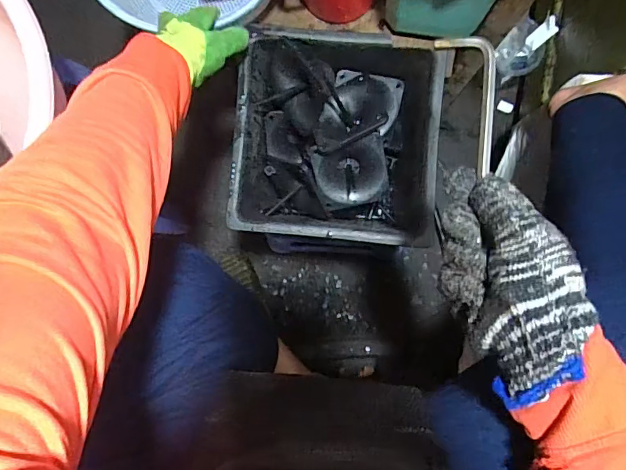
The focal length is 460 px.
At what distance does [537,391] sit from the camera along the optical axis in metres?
0.280

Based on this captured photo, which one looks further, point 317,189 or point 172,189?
point 172,189

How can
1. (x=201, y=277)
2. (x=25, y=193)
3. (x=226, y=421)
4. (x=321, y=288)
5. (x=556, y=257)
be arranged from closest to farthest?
(x=25, y=193)
(x=556, y=257)
(x=226, y=421)
(x=201, y=277)
(x=321, y=288)

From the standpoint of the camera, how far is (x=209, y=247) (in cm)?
106.7

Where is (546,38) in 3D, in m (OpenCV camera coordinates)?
(0.448, -0.377, 0.887)

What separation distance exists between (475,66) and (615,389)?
1.933 ft

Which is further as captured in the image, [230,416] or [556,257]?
[230,416]

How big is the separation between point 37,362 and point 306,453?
0.568ft

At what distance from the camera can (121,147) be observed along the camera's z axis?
30.7cm

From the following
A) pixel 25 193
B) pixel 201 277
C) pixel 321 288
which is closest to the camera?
pixel 25 193

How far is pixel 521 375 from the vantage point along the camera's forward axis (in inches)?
11.45

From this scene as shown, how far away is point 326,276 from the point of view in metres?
1.052

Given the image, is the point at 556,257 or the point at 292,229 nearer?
the point at 556,257

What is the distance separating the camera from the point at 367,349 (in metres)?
1.006

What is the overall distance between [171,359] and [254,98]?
32.0 centimetres

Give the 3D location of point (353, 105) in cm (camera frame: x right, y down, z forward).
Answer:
(5.3, -16.8, 59.8)

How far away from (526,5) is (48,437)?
0.628 meters

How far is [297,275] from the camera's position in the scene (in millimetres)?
1057

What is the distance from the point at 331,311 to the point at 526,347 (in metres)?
0.772

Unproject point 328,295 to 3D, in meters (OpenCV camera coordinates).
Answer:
(0.034, 0.137, 1.051)

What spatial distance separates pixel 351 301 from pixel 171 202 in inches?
18.53

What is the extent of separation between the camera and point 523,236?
11.23 inches

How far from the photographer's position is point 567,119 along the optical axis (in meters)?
0.608
